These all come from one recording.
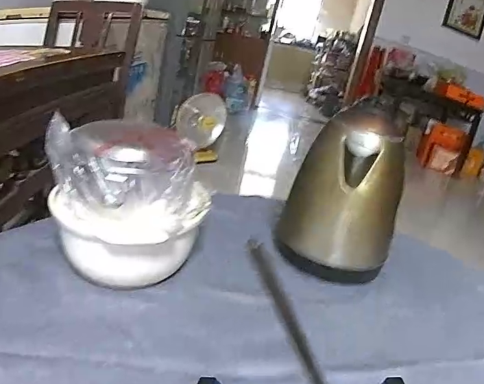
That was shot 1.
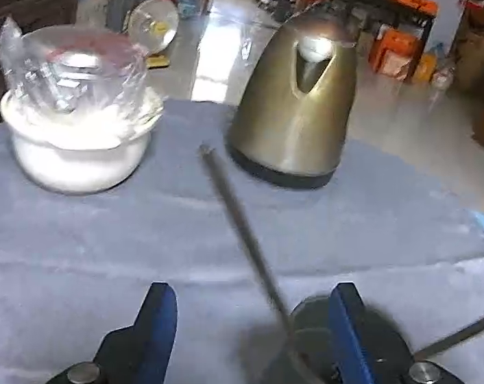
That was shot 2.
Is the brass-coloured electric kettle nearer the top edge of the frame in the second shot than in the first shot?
Yes.
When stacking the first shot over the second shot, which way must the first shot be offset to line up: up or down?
Up.
